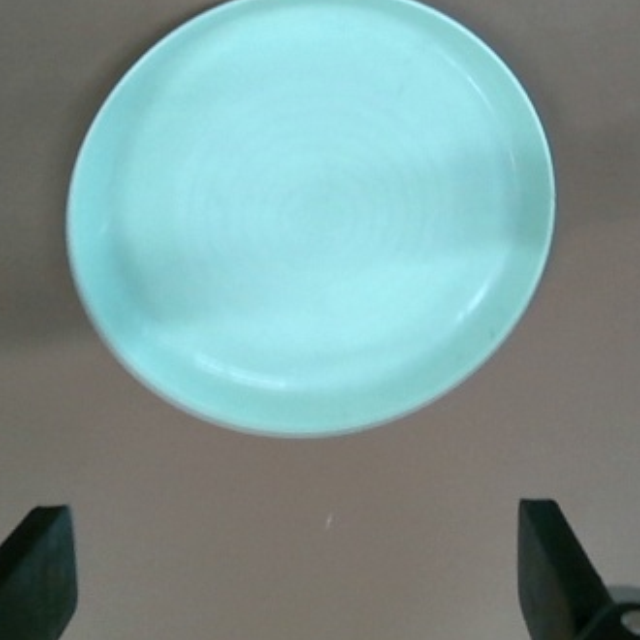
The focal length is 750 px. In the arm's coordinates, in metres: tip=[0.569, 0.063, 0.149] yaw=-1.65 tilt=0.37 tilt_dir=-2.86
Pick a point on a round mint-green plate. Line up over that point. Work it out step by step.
Round mint-green plate: pixel (309, 216)
Where the gripper would land: (268, 231)
Gap right in the image ≈ 0.017 m
Gap up in the image ≈ 0.005 m
Image right, in the arm's axes = (cos(yaw), sin(yaw)) = (cos(-1.65), sin(-1.65)) = (-0.079, -0.997)
Image up, in the arm's axes = (-sin(yaw), cos(yaw)) = (0.997, -0.079)
Move = gap right * image right + gap up * image up = 0.017 * (-0.079, -0.997) + 0.005 * (0.997, -0.079) = (0.004, -0.017) m
New position = tip + move = (0.569, 0.063) + (0.004, -0.017) = (0.573, 0.046) m
Length of the move = sqrt(0.004^2 + (-0.017)^2) = 0.017 m
Lined up before the move (within 0.02 m)? 0.017 < 0.02, so yes
